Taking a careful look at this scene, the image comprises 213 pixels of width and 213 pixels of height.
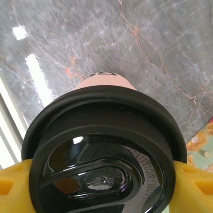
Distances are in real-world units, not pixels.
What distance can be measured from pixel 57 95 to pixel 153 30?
6.10 inches

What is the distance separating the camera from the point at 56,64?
23.1 centimetres

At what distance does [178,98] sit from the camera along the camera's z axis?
24.6cm

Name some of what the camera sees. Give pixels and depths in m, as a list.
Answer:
- takeout coffee (103,133): 0.070 m

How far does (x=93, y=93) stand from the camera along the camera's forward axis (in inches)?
3.10

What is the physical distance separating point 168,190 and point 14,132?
245mm

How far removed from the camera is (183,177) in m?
0.075

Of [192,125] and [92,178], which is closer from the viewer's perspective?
[92,178]

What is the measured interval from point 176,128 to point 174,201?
0.037 m

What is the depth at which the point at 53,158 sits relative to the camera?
0.077 meters

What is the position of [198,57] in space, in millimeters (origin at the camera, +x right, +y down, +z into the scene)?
(122, -66, 231)

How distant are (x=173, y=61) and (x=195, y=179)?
0.631 ft

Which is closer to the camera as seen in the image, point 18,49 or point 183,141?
point 183,141

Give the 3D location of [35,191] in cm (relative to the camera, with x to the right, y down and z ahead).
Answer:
(-3.2, 3.9, 7.8)

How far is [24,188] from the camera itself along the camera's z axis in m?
0.072

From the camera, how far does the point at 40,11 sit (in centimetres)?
21.3

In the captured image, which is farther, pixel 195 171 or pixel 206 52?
pixel 206 52

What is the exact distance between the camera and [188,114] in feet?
0.829
